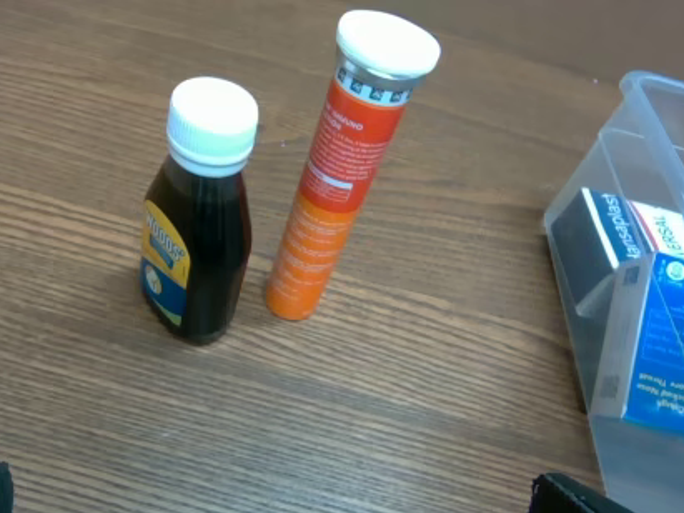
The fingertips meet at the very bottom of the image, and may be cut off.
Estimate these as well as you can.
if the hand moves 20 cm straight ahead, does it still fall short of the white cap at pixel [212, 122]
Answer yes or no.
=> No.
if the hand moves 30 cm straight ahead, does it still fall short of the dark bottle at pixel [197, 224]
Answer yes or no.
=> No.
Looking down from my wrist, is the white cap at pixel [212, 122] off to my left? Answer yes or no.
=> Yes.
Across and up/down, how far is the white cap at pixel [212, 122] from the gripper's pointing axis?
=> Left: 1.7 cm; up: 4.8 cm.
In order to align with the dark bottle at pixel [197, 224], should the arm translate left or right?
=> Left.
